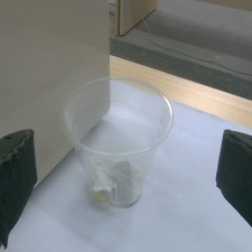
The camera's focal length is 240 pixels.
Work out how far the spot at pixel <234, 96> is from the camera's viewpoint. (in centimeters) Around 34.4 centimeters.
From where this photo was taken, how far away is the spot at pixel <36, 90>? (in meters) Roughly 0.153 meters.
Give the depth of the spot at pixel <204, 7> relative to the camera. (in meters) About 2.029 meters from the camera.
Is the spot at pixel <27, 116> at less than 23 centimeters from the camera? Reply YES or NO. YES.
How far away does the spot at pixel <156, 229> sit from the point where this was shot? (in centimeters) Maybe 20.0 centimeters.
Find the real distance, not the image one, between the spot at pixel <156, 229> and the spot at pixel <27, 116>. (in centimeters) Around 13.4 centimeters, point to point.
